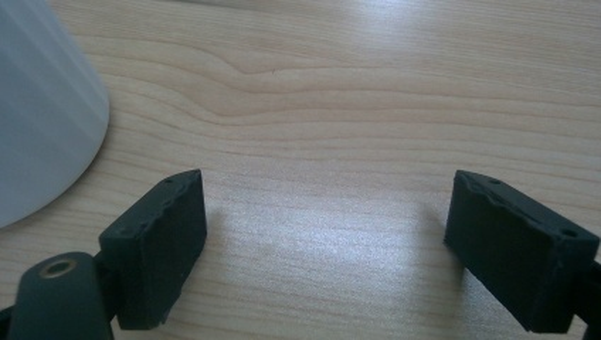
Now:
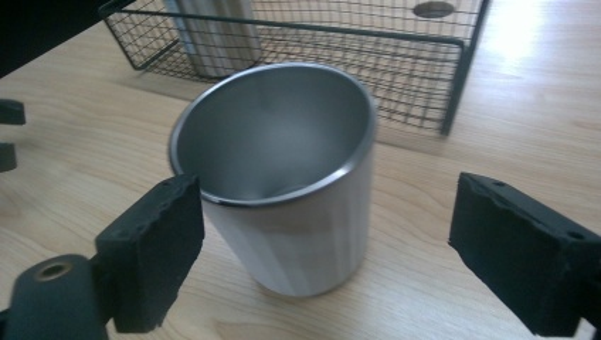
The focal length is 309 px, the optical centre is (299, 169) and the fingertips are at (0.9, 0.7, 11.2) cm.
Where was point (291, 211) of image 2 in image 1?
out of view
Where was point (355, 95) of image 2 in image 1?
out of view
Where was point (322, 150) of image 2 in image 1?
out of view
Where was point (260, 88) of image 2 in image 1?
out of view
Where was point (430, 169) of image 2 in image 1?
[230, 26]
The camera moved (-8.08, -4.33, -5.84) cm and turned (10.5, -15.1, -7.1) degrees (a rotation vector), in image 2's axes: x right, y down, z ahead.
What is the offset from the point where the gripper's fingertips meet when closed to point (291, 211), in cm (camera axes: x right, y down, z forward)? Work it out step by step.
In image 1: out of view, so can't triangulate
Depth ≈ 11.2 cm
Right of the camera = (x - centre x) · depth / focal length = (291 - 299) · 11.2 / 309 = -0.3 cm
Down from the camera = (y - centre y) · depth / focal length = (211 - 169) · 11.2 / 309 = 1.5 cm
Offset = (right, down, depth) - fingertips = (-0.3, 1.5, 11.2) - (0.9, 0.7, 11.2) = (-1.2, 0.8, 0.0) cm
Is that point where the fingertips would close? yes
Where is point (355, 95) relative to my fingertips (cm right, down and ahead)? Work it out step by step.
In image 1: out of view, so can't triangulate
Depth ≈ 13.8 cm
Right of the camera = (x - centre x) · depth / focal length = (355 - 299) · 13.8 / 309 = 2.5 cm
Down from the camera = (y - centre y) · depth / focal length = (95 - 169) · 13.8 / 309 = -3.3 cm
Offset = (right, down, depth) - fingertips = (2.5, -3.3, 13.8) - (0.9, 0.7, 11.2) = (1.6, -4.0, 2.6) cm
Is that point where the fingertips would close? no
